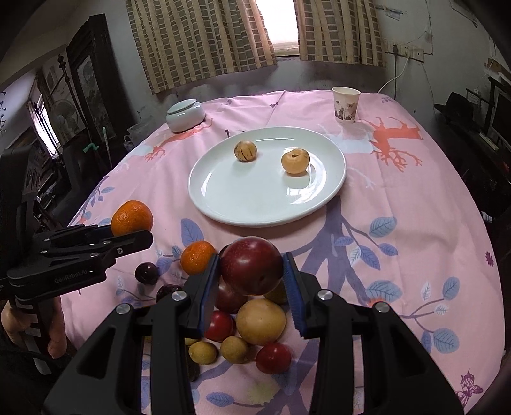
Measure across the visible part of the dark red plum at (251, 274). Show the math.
Actual span ≈ 3.7 cm
Opposite edges: (251, 236), (251, 295)
Span in pixels = 295 - 236 = 59 px
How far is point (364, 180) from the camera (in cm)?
27.2
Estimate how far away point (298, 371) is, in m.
0.131
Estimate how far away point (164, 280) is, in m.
0.228
